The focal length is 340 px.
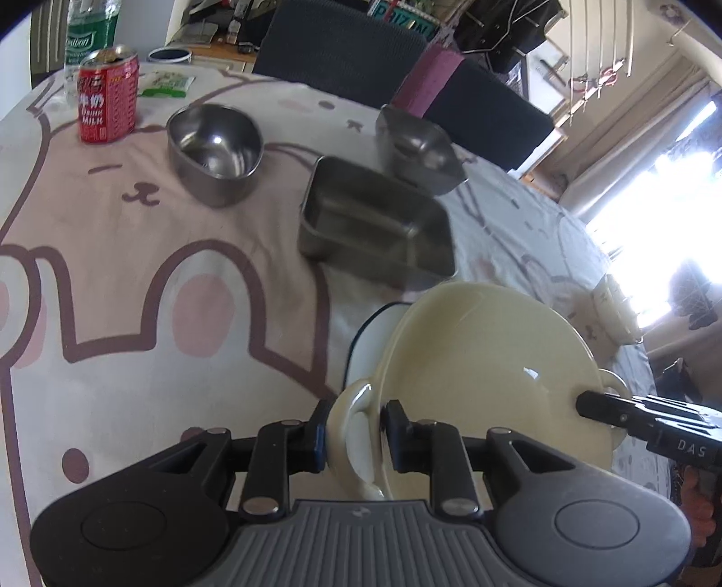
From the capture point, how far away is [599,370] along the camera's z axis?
196 millimetres

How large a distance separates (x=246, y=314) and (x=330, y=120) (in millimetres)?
312

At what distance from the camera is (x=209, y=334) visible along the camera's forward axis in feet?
0.690

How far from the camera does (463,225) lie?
400mm

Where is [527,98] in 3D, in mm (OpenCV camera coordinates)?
(1082, -1497, 1596)

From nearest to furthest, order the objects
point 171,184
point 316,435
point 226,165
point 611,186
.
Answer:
point 316,435 < point 171,184 < point 226,165 < point 611,186

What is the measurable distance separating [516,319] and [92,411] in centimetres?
27.7

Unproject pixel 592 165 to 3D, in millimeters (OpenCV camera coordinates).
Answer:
(1998, -1410, 2123)

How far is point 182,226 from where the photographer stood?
233mm

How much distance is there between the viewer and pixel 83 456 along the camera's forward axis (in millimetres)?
140

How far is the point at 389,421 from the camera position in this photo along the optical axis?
0.121 m

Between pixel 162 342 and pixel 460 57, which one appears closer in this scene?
pixel 162 342

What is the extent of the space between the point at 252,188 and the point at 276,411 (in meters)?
0.200

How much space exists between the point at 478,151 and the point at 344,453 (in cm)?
115.2

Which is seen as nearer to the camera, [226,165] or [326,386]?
[326,386]

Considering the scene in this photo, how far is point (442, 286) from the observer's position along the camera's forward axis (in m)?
0.180

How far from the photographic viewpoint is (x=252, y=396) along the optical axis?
207mm

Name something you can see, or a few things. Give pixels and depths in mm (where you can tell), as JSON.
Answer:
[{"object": "green-labelled water bottle", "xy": [87, 31]}, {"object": "small cream bowl", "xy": [618, 306]}, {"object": "large cream two-handled bowl", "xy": [487, 361], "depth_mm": 206}, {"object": "round steel bowl", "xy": [214, 149], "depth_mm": 271}, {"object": "red milk can", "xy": [107, 95]}, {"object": "green packet", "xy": [165, 83], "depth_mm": 289}]
